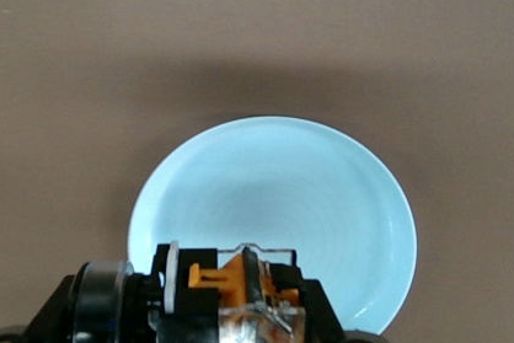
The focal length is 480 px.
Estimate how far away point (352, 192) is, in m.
0.308
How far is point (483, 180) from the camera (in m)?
0.306
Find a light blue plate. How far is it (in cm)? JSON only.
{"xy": [264, 180], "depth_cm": 31.0}
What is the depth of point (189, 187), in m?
0.311
